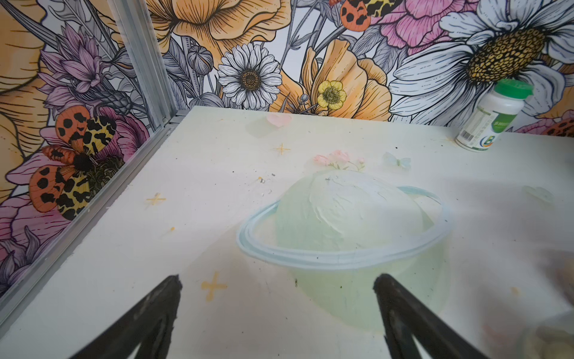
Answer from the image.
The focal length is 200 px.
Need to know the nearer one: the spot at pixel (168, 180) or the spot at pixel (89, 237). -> The spot at pixel (89, 237).
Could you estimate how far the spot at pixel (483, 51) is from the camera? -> 34 cm.
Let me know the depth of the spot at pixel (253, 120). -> 39 cm.
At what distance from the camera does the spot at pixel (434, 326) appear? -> 6 cm.
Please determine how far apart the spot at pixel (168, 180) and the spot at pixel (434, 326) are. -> 29 cm.
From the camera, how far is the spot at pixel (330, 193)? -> 27 cm.
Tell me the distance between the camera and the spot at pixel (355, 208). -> 26 cm.
